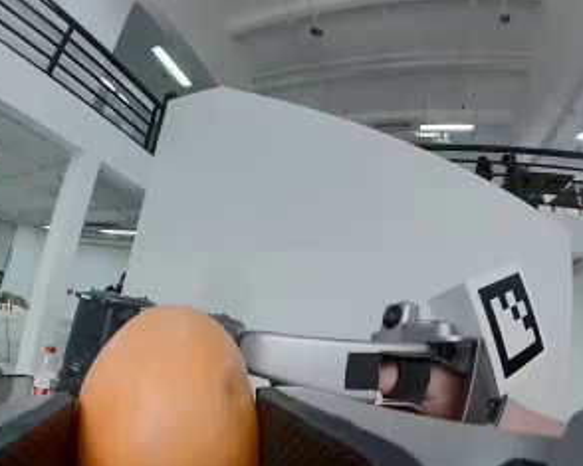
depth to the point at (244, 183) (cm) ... 284
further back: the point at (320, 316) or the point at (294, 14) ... point at (294, 14)
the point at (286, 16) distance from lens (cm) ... 463
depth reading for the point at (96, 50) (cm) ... 248
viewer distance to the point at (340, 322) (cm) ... 232
